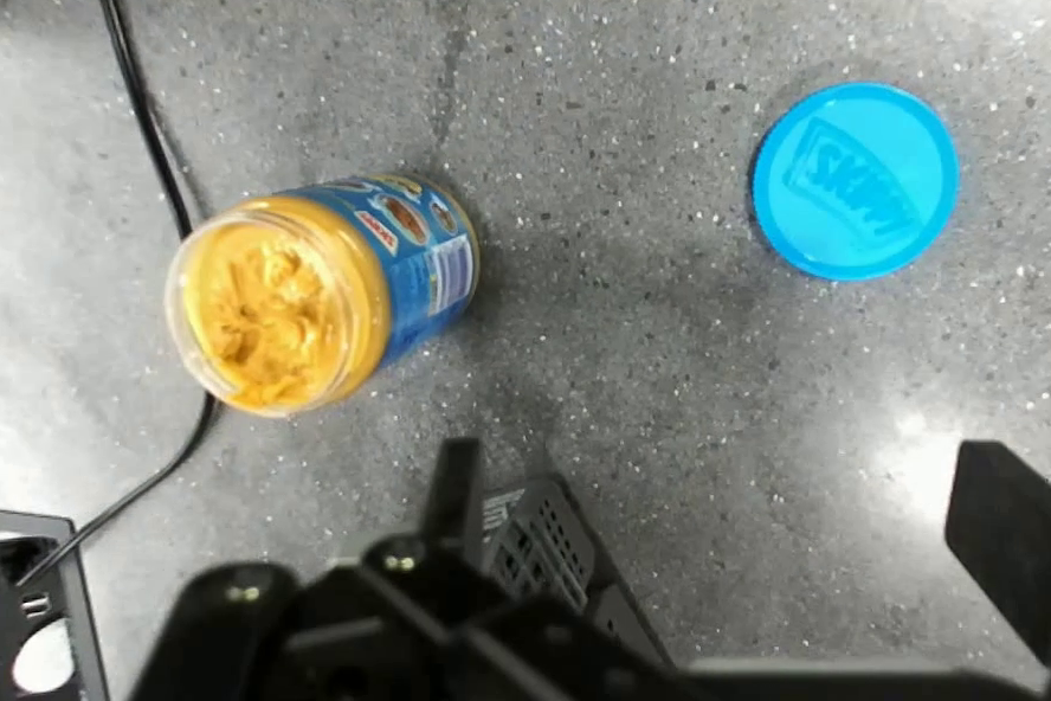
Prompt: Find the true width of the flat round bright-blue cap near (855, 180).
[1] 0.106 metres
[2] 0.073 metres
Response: [2] 0.073 metres

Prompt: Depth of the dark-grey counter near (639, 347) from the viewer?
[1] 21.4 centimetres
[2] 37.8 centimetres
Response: [2] 37.8 centimetres

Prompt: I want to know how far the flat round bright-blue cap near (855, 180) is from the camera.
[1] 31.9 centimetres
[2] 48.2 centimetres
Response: [1] 31.9 centimetres

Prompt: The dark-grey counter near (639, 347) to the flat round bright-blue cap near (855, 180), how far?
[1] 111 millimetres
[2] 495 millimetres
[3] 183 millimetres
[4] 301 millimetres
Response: [1] 111 millimetres

